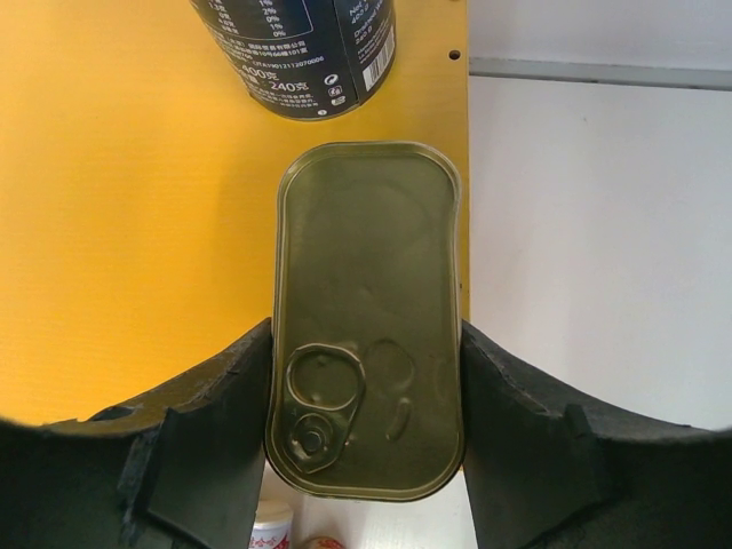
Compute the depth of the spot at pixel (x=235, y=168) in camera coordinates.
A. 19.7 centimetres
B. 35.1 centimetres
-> A. 19.7 centimetres
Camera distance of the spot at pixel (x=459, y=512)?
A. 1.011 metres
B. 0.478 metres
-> B. 0.478 metres
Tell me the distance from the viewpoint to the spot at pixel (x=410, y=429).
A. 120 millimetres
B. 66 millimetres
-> A. 120 millimetres
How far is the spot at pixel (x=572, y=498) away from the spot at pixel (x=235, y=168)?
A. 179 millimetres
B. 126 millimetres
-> A. 179 millimetres
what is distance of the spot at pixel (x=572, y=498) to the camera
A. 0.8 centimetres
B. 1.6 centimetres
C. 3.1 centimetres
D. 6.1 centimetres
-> D. 6.1 centimetres
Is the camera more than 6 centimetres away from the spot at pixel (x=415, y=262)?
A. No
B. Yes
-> B. Yes
